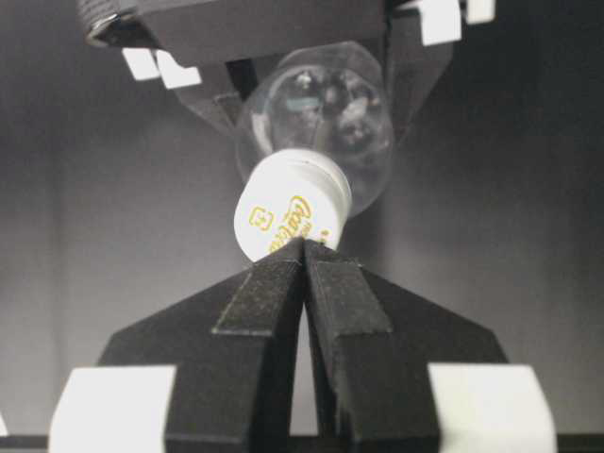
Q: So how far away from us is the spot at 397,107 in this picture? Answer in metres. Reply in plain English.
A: The range from the camera to the spot at 397,107 is 0.268 m.
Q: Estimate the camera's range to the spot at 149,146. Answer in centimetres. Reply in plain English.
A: Seen from the camera, the spot at 149,146 lies at a depth of 36.7 cm.
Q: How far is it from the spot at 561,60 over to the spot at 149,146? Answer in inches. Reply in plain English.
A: The segment joining the spot at 561,60 and the spot at 149,146 has a length of 9.2 in.
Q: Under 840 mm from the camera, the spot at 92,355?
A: yes
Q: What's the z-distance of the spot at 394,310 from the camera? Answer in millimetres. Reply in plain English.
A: From the viewpoint of this photo, the spot at 394,310 is 98 mm away.
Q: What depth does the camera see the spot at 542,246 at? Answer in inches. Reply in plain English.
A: The z-distance from the camera to the spot at 542,246 is 14.1 in.
